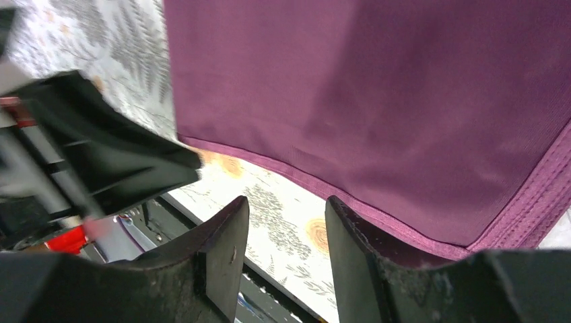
What's the camera depth reading for the surface at x=460, y=230 in centimetres? Leave out the unit. -> 16.5
Find the depth of the surface at x=400, y=101. I need it in centimetres. Leave out the unit. -> 15.2
Depth of the surface at x=456, y=195 from the viewer in centimetres? Leave out the unit. -> 15.7
